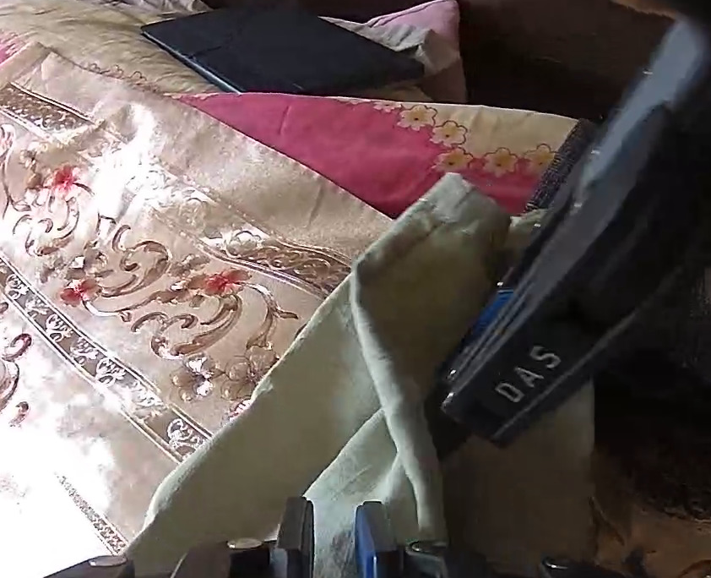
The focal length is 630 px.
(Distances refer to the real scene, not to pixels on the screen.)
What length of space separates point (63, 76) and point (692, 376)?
50.6 centimetres

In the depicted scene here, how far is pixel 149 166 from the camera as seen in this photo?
400mm

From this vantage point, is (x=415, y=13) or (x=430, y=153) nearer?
(x=430, y=153)

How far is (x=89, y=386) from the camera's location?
0.293 meters

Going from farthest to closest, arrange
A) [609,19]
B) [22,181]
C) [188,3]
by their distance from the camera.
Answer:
1. [188,3]
2. [609,19]
3. [22,181]

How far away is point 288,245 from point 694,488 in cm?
24.4

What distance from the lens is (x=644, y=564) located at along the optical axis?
0.192 meters

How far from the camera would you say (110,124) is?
42.1cm

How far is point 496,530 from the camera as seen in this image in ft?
0.585

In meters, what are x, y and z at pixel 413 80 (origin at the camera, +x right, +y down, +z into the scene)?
(0.050, -0.179, 0.519)

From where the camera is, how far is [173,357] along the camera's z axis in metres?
0.296

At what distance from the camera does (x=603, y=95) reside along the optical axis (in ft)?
1.714

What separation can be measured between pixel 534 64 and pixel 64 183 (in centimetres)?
41.5

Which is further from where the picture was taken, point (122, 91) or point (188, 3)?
point (188, 3)

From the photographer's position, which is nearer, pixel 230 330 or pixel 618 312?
pixel 618 312

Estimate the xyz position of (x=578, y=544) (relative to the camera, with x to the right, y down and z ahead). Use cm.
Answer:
(7.2, 8.0, 18.0)

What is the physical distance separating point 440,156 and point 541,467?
234 millimetres

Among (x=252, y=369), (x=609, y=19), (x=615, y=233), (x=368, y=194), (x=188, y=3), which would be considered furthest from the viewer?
(x=188, y=3)

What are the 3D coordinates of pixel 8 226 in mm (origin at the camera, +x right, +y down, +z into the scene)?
(-256, -53, 417)

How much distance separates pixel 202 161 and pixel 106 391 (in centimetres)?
17.0

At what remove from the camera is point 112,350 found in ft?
1.022

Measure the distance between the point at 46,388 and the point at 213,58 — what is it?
1.032 ft

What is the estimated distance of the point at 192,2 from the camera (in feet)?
2.266
